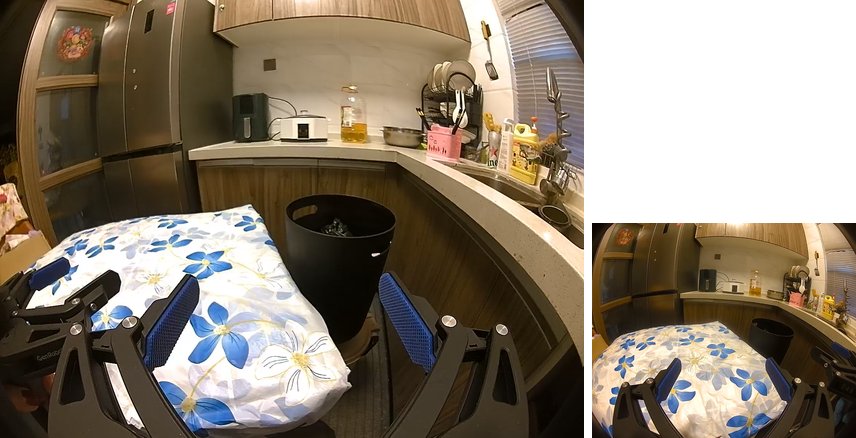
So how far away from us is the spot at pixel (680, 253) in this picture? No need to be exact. 71 centimetres
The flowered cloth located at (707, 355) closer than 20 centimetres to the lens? Nope
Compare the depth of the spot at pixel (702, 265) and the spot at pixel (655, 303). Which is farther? The spot at pixel (702, 265)
